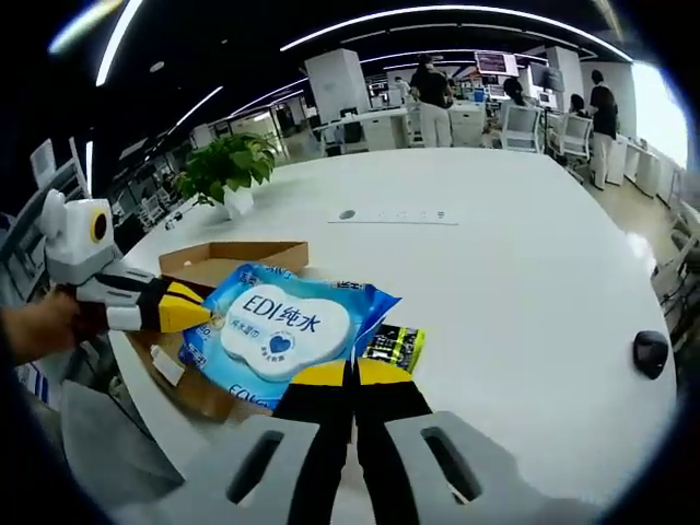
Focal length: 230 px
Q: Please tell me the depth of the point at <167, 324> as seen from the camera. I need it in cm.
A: approximately 13.5 centimetres
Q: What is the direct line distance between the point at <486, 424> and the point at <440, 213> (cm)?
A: approximately 39.2 centimetres
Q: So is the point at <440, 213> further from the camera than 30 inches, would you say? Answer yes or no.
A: no
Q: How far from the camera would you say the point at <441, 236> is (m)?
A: approximately 0.387 metres
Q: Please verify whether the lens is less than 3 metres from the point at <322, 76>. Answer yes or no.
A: no
